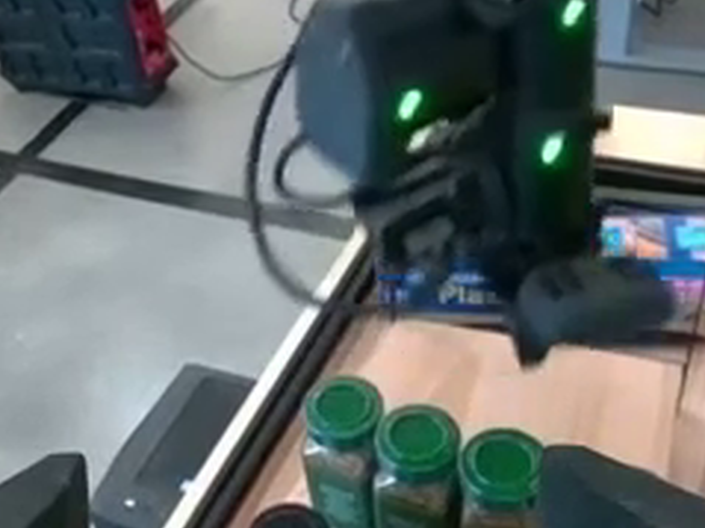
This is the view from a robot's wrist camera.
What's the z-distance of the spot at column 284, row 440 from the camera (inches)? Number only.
27.4
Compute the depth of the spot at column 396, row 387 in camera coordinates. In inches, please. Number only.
28.6
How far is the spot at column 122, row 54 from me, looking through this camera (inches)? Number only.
100.5
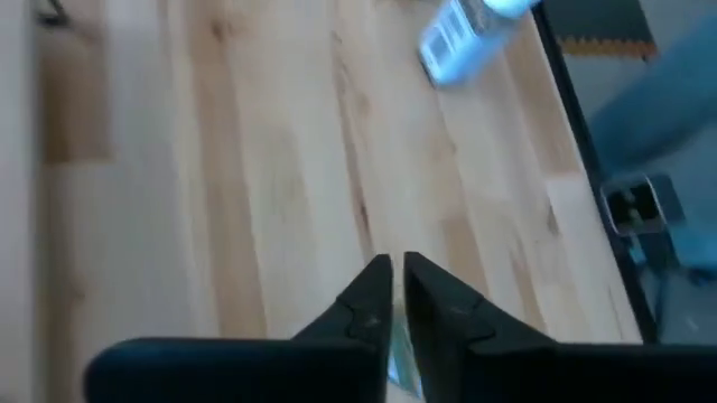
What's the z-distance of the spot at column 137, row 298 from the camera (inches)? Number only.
9.1
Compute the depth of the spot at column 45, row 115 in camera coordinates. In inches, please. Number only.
9.6
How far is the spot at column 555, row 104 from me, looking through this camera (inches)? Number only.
14.4
